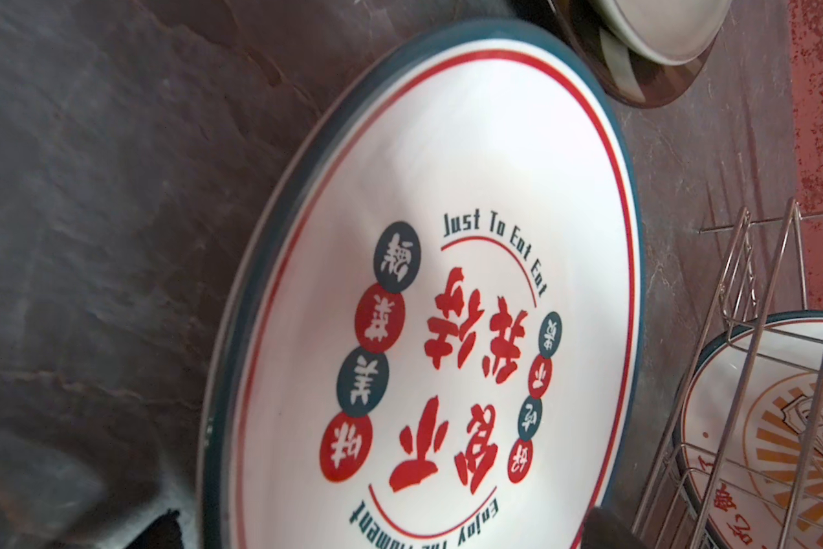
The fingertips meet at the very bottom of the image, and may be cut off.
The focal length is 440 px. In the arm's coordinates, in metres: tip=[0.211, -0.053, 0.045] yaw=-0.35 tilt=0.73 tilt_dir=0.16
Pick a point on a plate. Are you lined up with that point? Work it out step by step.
Plate: at (418, 390)
Spot straight below the gripper: (319, 486)
Gap right in the picture ≈ 0.037 m
Gap up in the picture ≈ 0.015 m
Picture right, in the arm's axes = (cos(yaw), sin(yaw)) = (cos(-0.35), sin(-0.35)) = (0.939, -0.343)
Picture up, in the arm's axes = (-sin(yaw), cos(yaw)) = (0.343, 0.939)
Move = gap right · picture right + gap up · picture up = 0.037 · (0.939, -0.343) + 0.015 · (0.343, 0.939) = (0.040, 0.001) m
New position = tip + move = (0.211, -0.053) + (0.040, 0.001) = (0.251, -0.052) m
Length of the move = √(0.040² + 0.001²) = 0.040 m
Lined up (within 0.02 m)? 0.040 ≥ 0.02, so no
